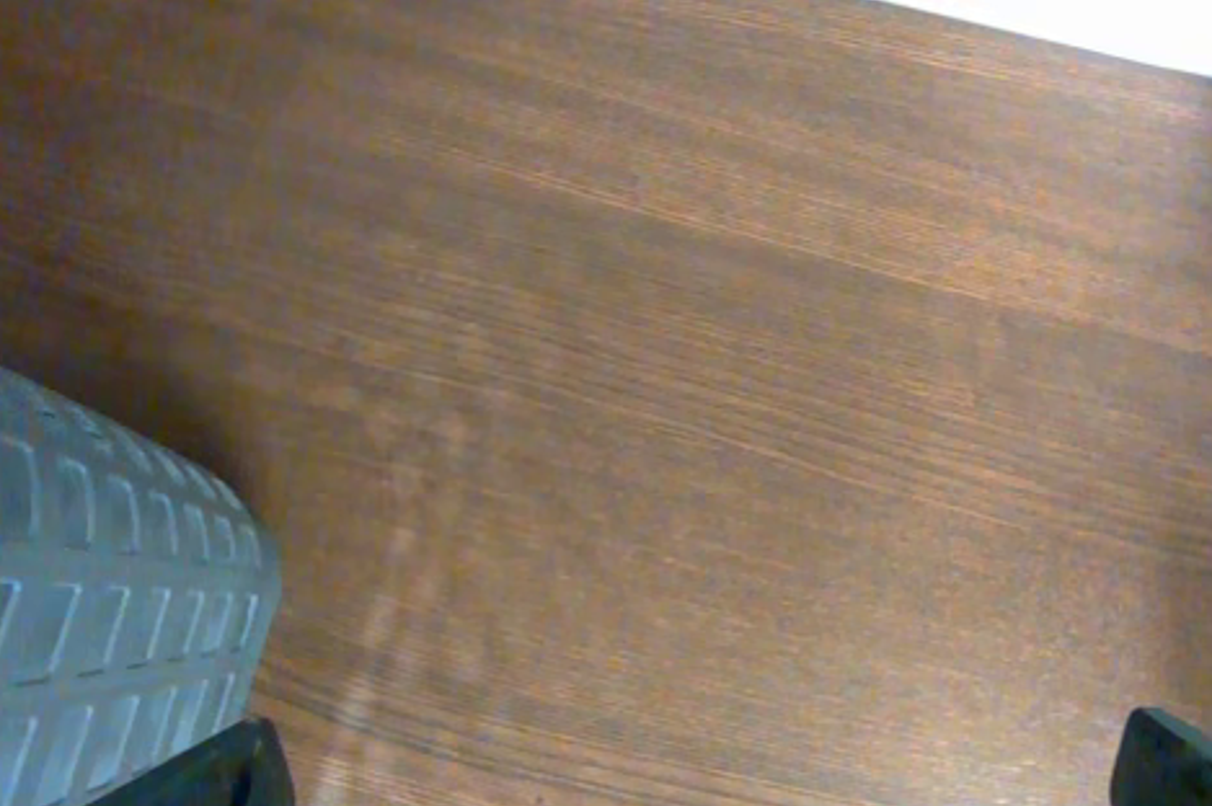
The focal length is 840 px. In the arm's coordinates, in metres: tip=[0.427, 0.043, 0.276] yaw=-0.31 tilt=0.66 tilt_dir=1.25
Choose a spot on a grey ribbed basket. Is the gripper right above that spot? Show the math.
Grey ribbed basket: at (81, 567)
Going straight down, the gripper lands at: (698, 668)
Offset right in the image ~ -0.166 m
Offset up in the image ~ 0.031 m
Image right, in the arm's axes = (cos(yaw), sin(yaw)) = (cos(-0.31), sin(-0.31)) = (0.952, -0.305)
Image up, in the arm's axes = (-sin(yaw), cos(yaw)) = (0.305, 0.952)
Move = offset right * image right + offset up * image up = -0.166 * (0.952, -0.305) + 0.031 * (0.305, 0.952) = (-0.149, 0.080) m
Goal = tip + move = (0.427, 0.043) + (-0.149, 0.080) = (0.278, 0.123) m
Length of the move = sqrt((-0.149)**2 + 0.080**2) = 0.169 m
Lined up (within 0.02 m)? 0.169 >= 0.02, so no
